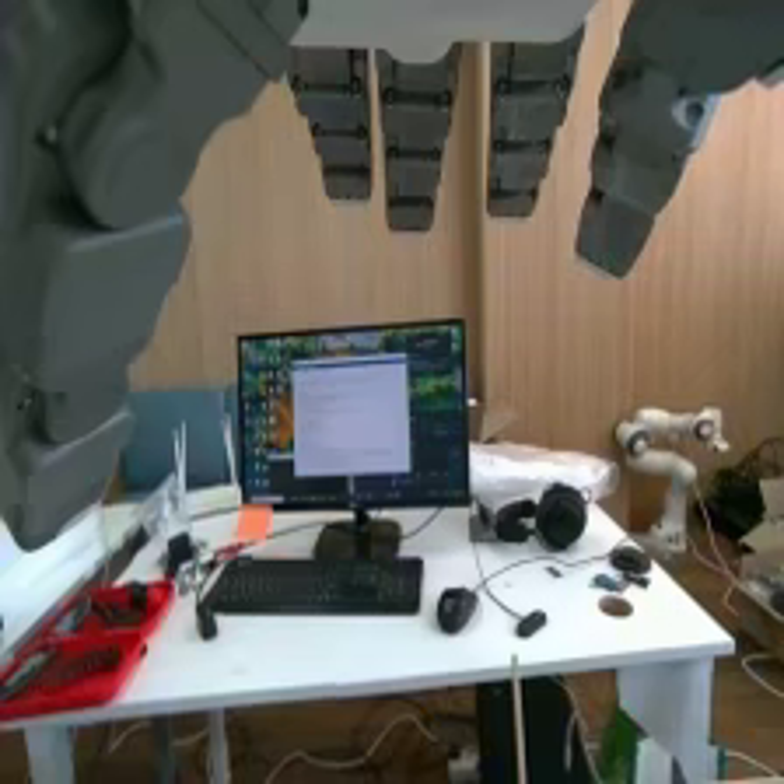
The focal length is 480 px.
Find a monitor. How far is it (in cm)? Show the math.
Position in the image: (362, 421)
Endpoints: (243, 430), (467, 418)
Size in the image = √((467 - 243)² + (430 - 418)²) = 224 px
Real size ≈ 53.6 cm
Depth = focal length · real size / size in the image = 480 · 53.6 / 224 = 114.9 cm
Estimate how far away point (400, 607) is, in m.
0.922
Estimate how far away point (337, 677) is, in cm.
78.1
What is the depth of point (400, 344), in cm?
111.6
